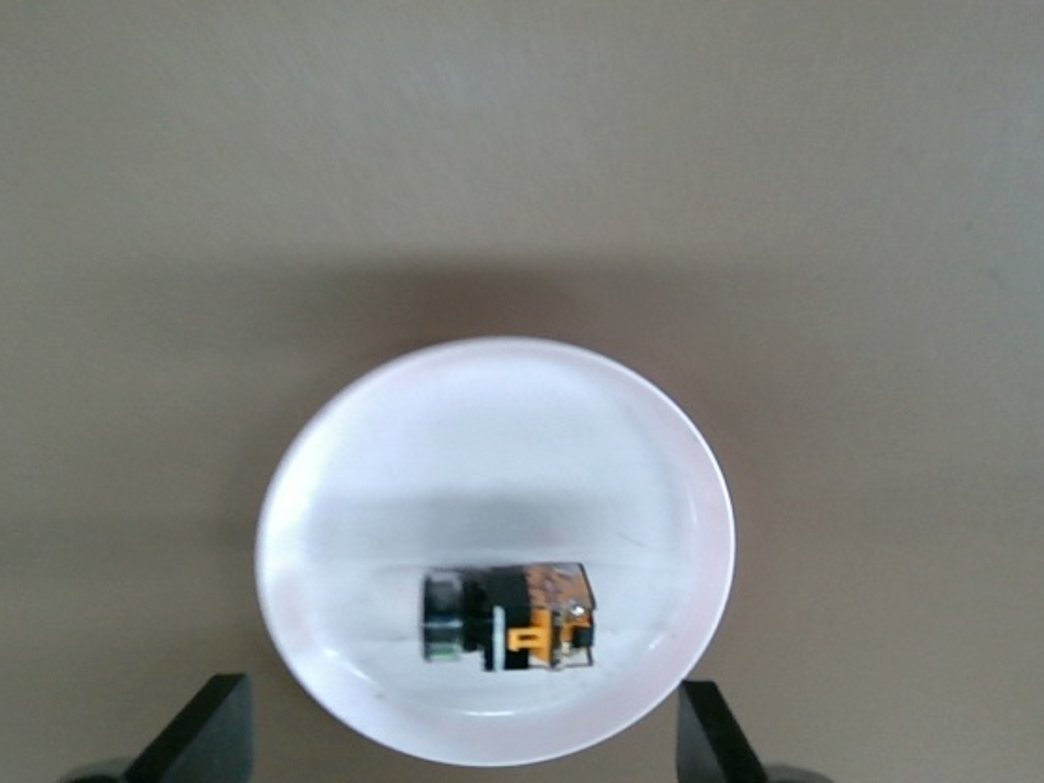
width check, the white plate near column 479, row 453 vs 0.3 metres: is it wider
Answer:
No
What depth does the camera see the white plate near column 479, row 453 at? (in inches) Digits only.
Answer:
11.1
